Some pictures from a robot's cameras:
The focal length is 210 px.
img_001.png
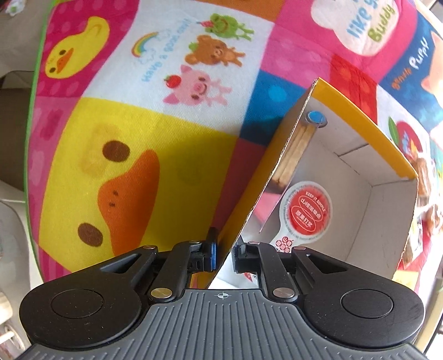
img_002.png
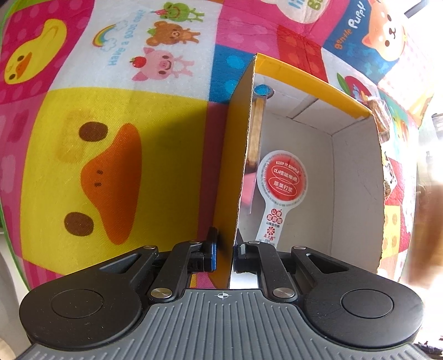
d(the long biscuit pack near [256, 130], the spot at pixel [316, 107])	7.9 centimeters
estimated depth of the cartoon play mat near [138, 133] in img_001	19.4 centimeters
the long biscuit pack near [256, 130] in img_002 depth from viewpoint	18.2 centimeters
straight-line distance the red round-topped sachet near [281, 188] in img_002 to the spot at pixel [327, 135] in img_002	10.7 centimeters
